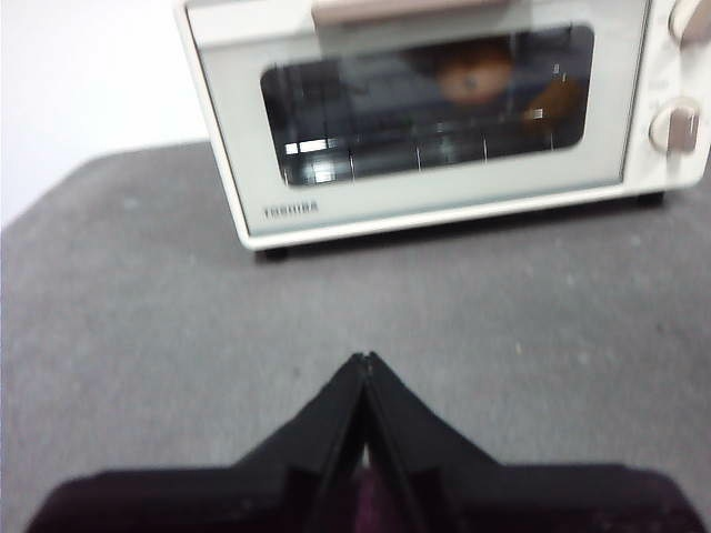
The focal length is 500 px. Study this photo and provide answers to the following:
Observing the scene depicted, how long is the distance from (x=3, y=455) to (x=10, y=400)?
5.0 centimetres

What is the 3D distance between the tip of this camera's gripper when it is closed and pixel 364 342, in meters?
0.20

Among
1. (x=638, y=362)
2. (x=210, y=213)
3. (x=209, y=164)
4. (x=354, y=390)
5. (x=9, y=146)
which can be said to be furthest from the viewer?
(x=9, y=146)

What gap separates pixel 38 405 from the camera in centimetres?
31.6

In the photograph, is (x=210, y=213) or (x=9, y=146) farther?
(x=9, y=146)

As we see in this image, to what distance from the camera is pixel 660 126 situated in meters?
0.37

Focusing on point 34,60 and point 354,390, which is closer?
point 354,390

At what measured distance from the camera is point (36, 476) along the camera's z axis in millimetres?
270

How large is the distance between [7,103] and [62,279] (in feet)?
1.41

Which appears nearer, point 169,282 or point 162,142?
point 169,282

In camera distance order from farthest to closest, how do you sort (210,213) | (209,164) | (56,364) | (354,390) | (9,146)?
1. (9,146)
2. (209,164)
3. (210,213)
4. (56,364)
5. (354,390)

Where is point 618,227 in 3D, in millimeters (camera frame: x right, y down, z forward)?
(203, -32, 406)

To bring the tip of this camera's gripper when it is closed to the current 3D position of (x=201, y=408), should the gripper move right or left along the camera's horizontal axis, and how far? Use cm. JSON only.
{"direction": "left", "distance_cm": 9.6}

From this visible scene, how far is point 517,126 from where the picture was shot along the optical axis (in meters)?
0.36

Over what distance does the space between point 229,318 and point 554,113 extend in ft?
0.91

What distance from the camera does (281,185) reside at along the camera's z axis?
0.37m

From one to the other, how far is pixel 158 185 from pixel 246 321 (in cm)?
33.3

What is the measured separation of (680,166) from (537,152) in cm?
11.5

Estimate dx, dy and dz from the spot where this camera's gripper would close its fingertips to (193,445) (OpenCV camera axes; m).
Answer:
(-0.093, 0.067, 0.151)

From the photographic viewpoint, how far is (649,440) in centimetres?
24.1

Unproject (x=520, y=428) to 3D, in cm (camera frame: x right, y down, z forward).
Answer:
(7.9, 8.2, 25.6)

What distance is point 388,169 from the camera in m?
0.37

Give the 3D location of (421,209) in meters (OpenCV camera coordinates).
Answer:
(0.045, -0.045, 0.395)

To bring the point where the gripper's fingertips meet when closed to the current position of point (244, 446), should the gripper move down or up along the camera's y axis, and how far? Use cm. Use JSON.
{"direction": "down", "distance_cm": 6.6}

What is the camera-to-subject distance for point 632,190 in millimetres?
399

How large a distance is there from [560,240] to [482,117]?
11.8 cm

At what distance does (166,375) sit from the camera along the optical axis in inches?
12.80
